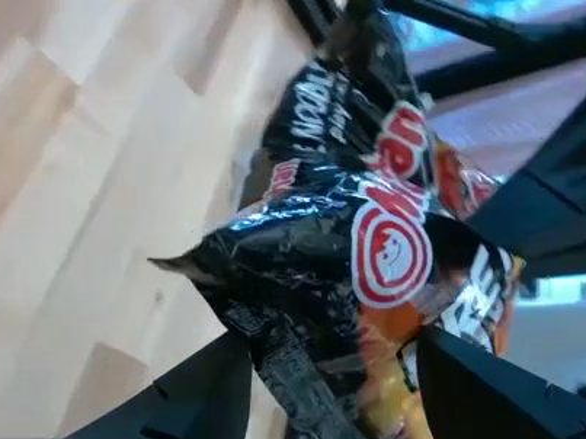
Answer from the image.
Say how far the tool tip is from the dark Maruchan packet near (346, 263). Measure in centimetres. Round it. roughly 2 cm
